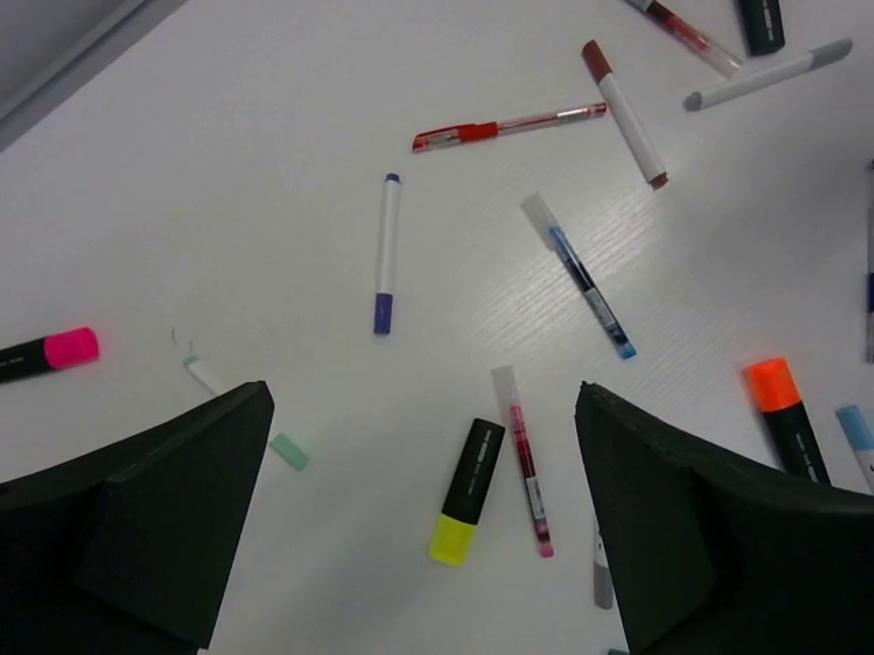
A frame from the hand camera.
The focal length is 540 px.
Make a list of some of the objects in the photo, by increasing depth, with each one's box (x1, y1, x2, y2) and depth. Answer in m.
1. orange highlighter: [744, 358, 830, 484]; 0.372 m
2. yellow highlighter: [429, 419, 505, 566]; 0.381 m
3. white gray marker: [686, 38, 854, 111]; 0.392 m
4. pink pen: [493, 366, 554, 558]; 0.399 m
5. white red marker: [582, 40, 669, 190]; 0.399 m
6. red gel pen: [627, 0, 743, 76]; 0.399 m
7. blue pen: [520, 192, 636, 359]; 0.406 m
8. white purple marker: [374, 173, 401, 336]; 0.408 m
9. red transparent pen: [412, 102, 608, 153]; 0.409 m
10. pink highlighter: [0, 328, 100, 383]; 0.409 m

